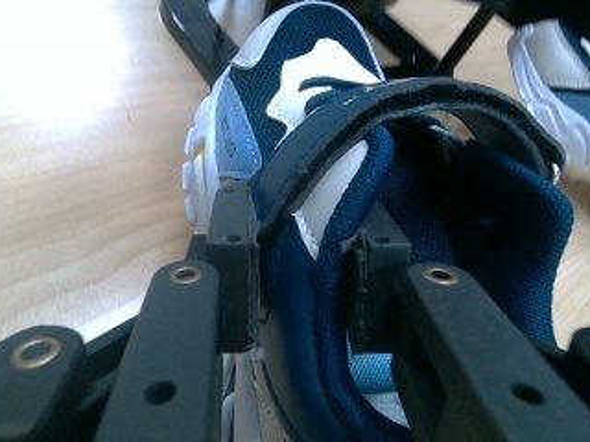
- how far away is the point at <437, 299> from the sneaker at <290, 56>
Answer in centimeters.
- I'd say 11.5 cm.
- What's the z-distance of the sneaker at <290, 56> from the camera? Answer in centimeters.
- It's about 15.2 cm away.
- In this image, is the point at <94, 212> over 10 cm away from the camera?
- yes
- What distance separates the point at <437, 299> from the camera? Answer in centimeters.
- Roughly 6.9 cm.
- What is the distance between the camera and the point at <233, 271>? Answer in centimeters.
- 7.9 cm from the camera.
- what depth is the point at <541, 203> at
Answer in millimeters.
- Its depth is about 92 mm.
